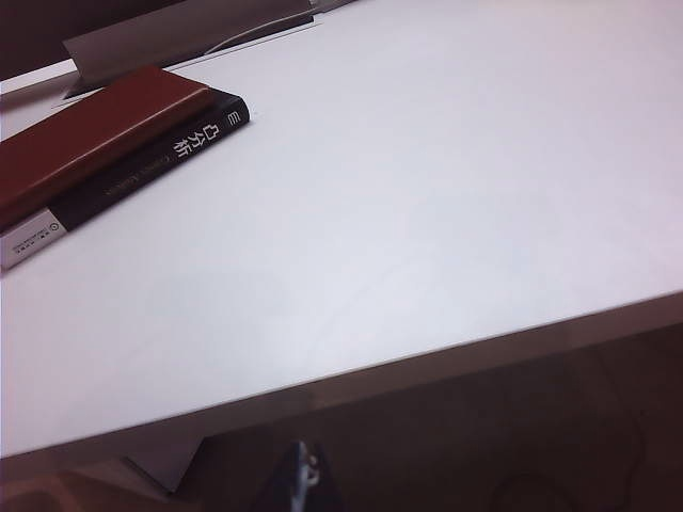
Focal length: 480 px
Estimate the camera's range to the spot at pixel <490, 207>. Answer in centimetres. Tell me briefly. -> Maybe 29.6 centimeters.
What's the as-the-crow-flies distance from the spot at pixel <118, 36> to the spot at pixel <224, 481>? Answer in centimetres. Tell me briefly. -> 84.9 centimeters or so.
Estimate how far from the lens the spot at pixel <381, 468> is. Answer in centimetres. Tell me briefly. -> 95.4 centimeters or so.
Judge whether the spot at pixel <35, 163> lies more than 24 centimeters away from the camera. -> yes
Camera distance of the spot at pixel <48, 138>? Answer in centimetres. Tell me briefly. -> Estimated at 45.1 centimeters.
